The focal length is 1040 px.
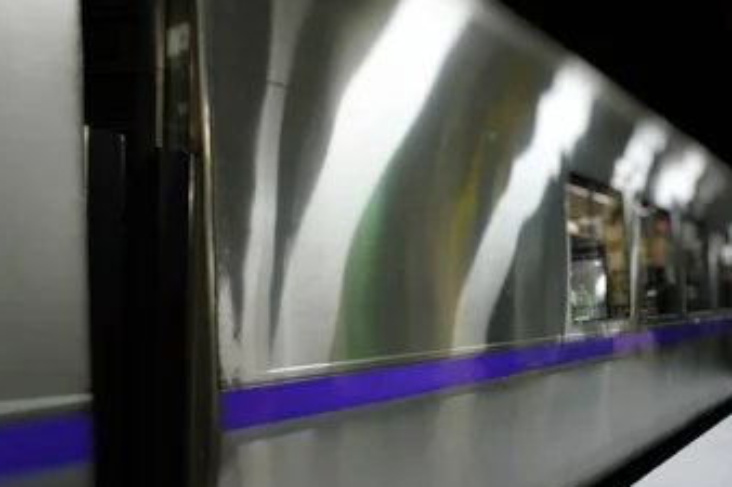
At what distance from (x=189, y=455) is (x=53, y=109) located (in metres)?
1.05

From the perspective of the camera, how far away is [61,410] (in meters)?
2.71

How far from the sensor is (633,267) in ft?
26.4

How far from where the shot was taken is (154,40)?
3.09m

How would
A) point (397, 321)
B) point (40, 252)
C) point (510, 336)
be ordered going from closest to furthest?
point (40, 252)
point (397, 321)
point (510, 336)

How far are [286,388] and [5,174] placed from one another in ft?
4.14

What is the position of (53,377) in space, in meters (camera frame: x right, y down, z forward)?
(-0.83, 0.36, 2.71)

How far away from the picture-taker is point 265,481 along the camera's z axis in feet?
11.0

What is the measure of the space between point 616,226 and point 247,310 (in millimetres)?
5002

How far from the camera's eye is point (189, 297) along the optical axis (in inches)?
119

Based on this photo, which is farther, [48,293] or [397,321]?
[397,321]

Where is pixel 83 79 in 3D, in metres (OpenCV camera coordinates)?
(-0.82, -0.48, 3.02)

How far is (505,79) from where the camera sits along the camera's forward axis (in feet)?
17.8

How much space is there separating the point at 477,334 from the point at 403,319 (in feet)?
2.76

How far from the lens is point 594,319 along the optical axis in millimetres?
7008

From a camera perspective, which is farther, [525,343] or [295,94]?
[525,343]

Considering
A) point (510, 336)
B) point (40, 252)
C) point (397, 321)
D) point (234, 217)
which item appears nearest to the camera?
point (40, 252)

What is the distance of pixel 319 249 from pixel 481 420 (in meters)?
1.76

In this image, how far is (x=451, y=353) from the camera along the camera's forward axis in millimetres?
4762

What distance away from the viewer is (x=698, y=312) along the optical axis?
1061 centimetres

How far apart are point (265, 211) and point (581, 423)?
3.94m

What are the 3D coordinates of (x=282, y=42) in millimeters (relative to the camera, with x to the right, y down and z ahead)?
(-287, -691, 3585)
